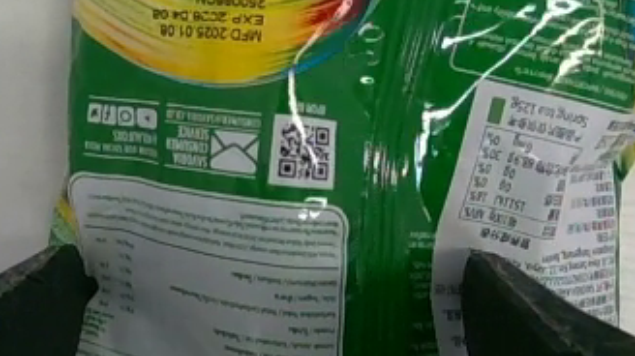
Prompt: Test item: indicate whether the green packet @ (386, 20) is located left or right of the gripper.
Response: Right.

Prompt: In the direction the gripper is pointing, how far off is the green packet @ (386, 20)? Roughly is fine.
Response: Roughly 2 cm.

